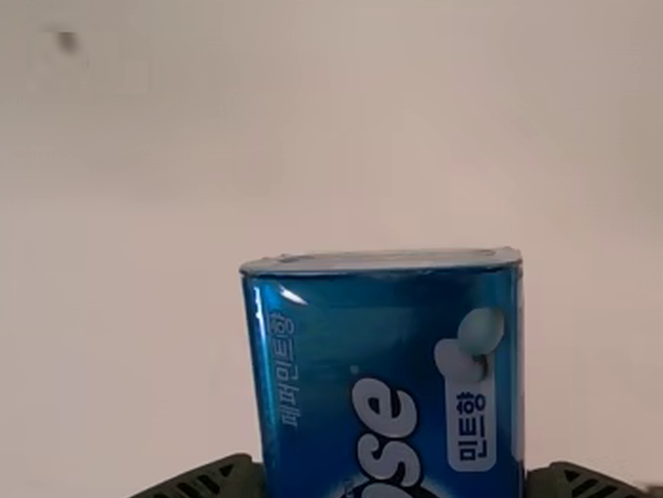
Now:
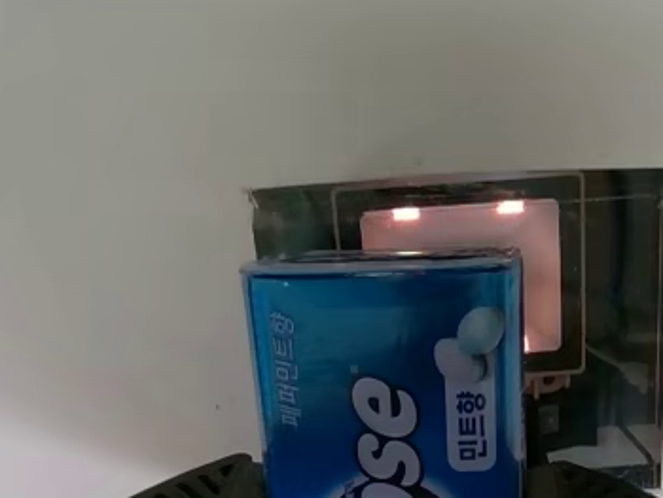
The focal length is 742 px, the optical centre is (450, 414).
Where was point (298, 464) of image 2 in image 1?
on the gripper
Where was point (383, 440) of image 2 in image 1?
moved
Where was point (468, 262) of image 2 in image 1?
on the gripper
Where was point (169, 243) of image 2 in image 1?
out of view
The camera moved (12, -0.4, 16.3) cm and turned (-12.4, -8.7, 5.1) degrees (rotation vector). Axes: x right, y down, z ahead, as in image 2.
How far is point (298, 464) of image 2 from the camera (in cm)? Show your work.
In image 1: it moves with the camera, so can't triangulate
Depth ≈ 10.7 cm
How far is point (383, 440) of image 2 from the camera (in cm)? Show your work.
In image 1: it moved, so can't triangulate
Depth ≈ 10.4 cm
